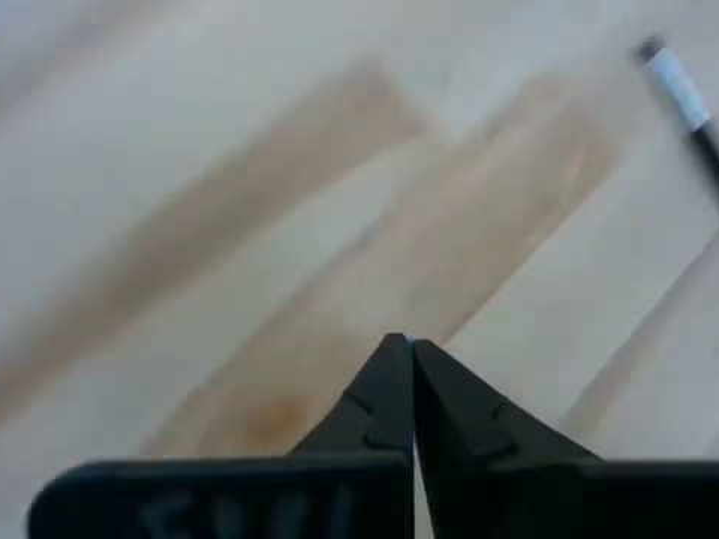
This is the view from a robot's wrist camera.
* **farther from viewpoint point (214, 412) vs point (623, 249):** Point (623, 249).
* **viewer distance to point (589, 369):** 15.9 centimetres.
* **camera range to point (607, 285):** 16.3 centimetres.
* **measured distance point (623, 249) to point (637, 217):** 1.3 centimetres.
